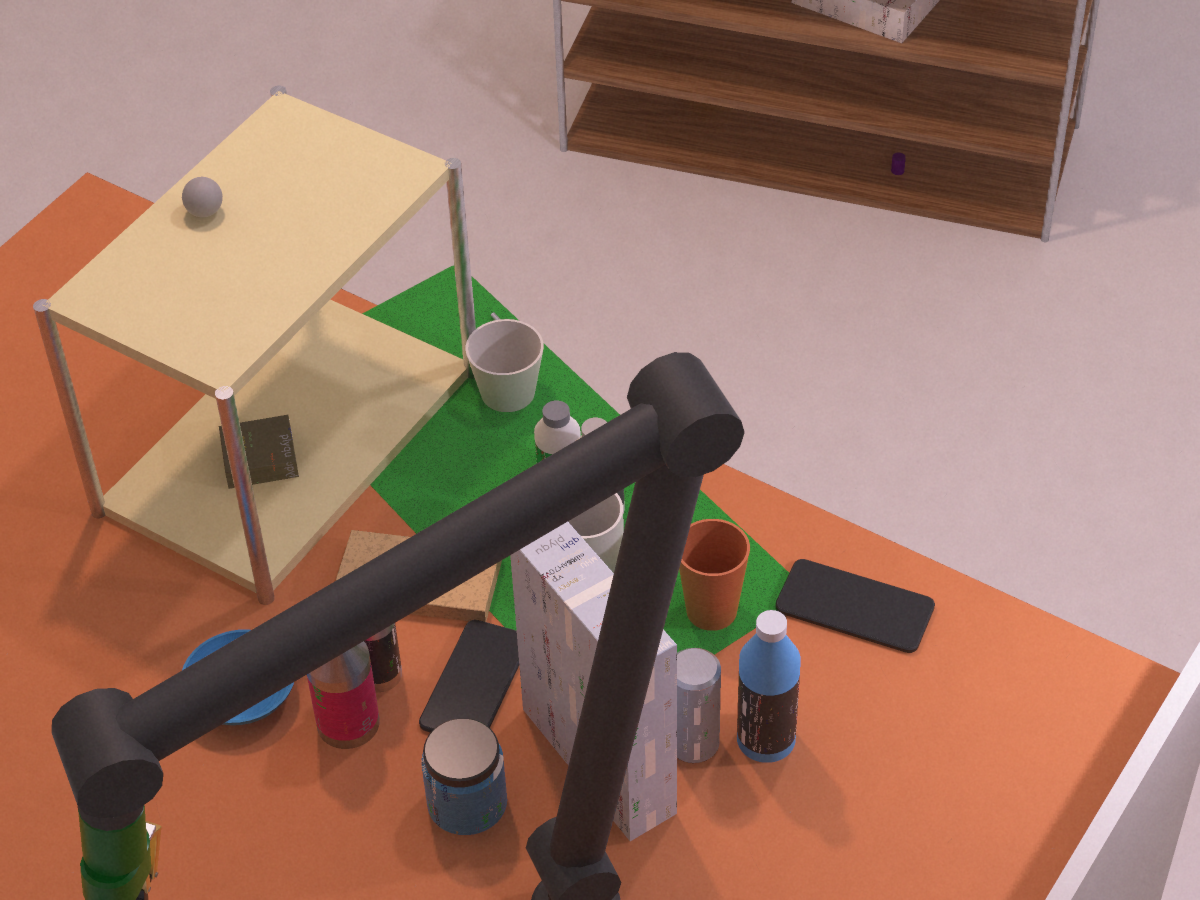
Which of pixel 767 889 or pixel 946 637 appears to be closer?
pixel 767 889

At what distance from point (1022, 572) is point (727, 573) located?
3.450ft

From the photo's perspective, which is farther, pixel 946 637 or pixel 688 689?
pixel 946 637

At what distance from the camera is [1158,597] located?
3398 mm

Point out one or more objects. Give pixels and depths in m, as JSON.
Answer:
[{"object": "jar", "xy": [464, 777], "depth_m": 2.345}, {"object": "ball", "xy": [202, 197], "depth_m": 2.523}]

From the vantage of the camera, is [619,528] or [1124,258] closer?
[619,528]

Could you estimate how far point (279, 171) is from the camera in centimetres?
260.0

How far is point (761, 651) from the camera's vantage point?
7.725 ft

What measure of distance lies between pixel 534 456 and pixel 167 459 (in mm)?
420

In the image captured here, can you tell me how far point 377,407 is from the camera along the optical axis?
2791 millimetres

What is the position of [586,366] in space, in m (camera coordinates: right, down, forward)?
(-0.021, -0.130, 3.727)

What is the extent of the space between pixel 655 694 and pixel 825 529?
1.598ft

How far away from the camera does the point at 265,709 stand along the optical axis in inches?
99.16

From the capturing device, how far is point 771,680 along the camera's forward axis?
236.4 centimetres

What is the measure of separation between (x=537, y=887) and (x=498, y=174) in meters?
1.916

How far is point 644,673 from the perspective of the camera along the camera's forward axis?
80.82 inches

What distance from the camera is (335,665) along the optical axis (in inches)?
94.52

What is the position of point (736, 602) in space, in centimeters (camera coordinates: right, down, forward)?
(14.6, 16.3, 256.0)
